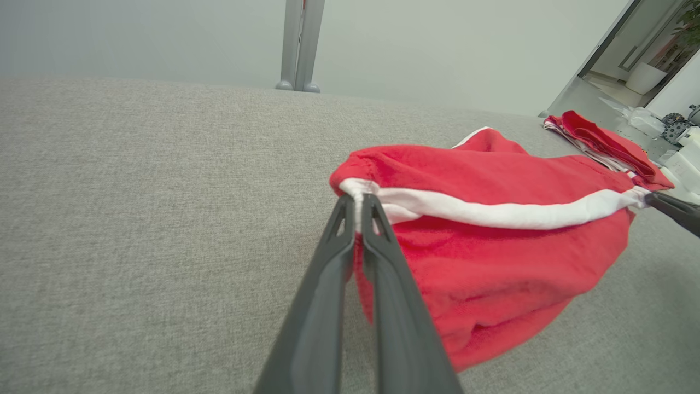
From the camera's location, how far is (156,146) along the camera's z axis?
0.197m

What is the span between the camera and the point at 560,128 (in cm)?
45.4

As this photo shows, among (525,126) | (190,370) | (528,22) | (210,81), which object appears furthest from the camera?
(528,22)

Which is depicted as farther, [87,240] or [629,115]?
[629,115]

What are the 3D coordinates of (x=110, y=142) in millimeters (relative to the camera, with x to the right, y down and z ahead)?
(-177, -34, 191)

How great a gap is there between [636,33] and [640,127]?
2.002 metres

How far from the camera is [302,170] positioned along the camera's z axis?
214mm

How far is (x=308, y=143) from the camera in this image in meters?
0.245

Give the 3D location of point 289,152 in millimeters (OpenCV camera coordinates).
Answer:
(-51, -31, 227)

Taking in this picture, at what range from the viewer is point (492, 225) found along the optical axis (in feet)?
0.445

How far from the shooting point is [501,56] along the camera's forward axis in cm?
76.6

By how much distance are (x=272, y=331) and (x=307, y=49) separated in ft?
1.978

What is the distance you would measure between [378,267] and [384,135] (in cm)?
23.1

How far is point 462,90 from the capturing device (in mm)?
816

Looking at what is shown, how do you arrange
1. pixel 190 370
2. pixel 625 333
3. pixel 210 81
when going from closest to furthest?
1. pixel 190 370
2. pixel 625 333
3. pixel 210 81

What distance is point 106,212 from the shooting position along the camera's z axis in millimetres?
151

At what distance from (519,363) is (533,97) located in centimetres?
106.2

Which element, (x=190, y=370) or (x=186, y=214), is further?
(x=186, y=214)

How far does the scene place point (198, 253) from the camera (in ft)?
0.483

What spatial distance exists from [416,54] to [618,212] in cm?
60.2

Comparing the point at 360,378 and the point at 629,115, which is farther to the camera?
the point at 629,115

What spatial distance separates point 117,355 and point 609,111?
3.686m

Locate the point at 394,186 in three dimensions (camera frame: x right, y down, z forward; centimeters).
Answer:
(2.0, -0.1, 11.5)
